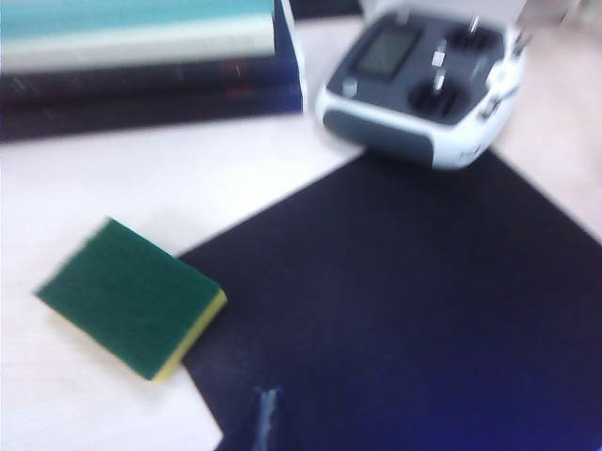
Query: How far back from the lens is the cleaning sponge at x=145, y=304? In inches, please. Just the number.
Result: 10.9
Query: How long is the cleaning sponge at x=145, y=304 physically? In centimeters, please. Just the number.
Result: 10.1
